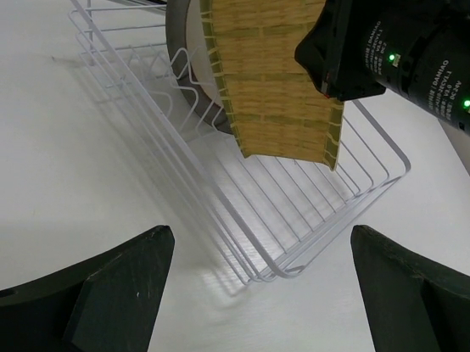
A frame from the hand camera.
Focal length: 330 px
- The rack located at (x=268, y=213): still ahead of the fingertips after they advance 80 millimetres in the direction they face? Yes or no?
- Yes.
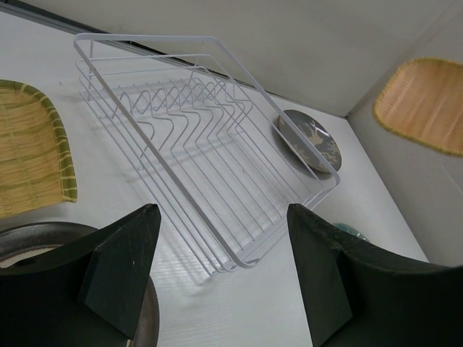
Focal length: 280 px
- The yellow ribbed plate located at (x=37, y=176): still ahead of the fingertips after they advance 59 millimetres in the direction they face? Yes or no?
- Yes.
